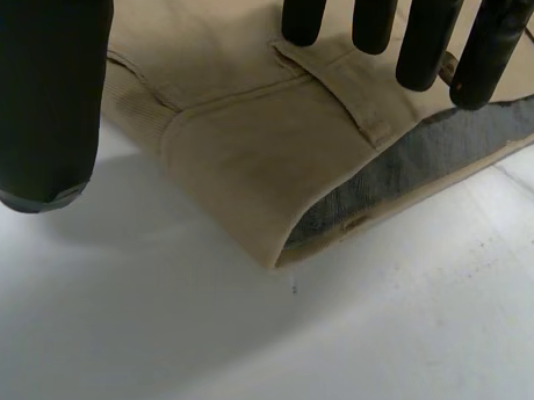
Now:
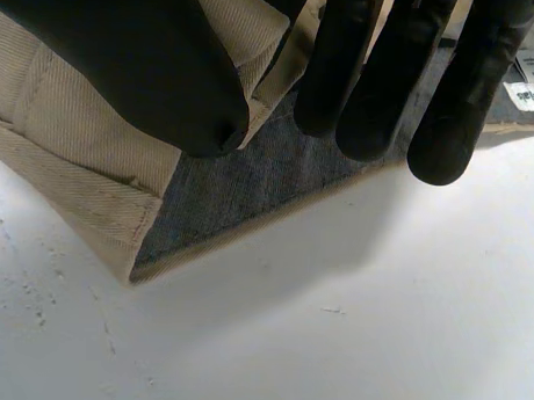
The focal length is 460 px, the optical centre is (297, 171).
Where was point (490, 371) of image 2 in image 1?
out of view
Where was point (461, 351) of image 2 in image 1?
out of view
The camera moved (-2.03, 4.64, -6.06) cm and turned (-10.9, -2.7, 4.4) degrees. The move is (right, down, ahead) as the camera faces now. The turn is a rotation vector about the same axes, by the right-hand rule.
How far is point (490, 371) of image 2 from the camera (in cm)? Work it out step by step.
Same point in image 1: out of view, so can't triangulate
Depth by eye ≈ 15.7 cm
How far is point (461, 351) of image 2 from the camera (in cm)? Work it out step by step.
Same point in image 1: out of view, so can't triangulate
Depth by eye ≈ 15.5 cm
